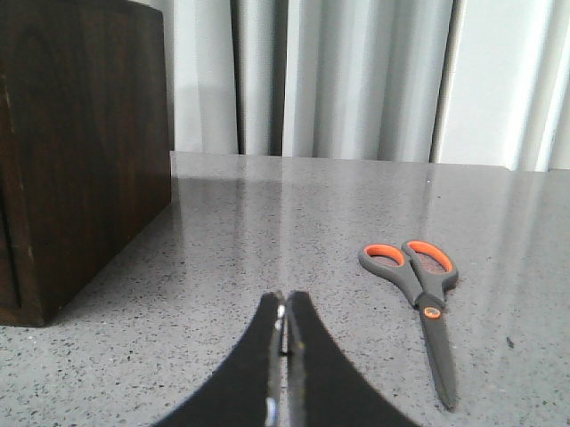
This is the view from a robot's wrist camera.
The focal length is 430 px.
Between the spot at pixel (209, 48) and the spot at pixel (496, 376), the lens is nearest to the spot at pixel (496, 376).
The camera sees the spot at pixel (34, 409) at a depth of 21.7 cm.
Of the spot at pixel (366, 414) and the spot at pixel (104, 100), the one nearer the lens is the spot at pixel (366, 414).
Checking the spot at pixel (128, 149) against the spot at pixel (267, 168), the one with less depth is the spot at pixel (128, 149).
The actual distance between the spot at pixel (209, 48) and the spot at pixel (496, 376) is close to 60.0 cm.
The direct distance between the spot at pixel (128, 149) and the spot at pixel (34, 409) works out to 22.2 cm.
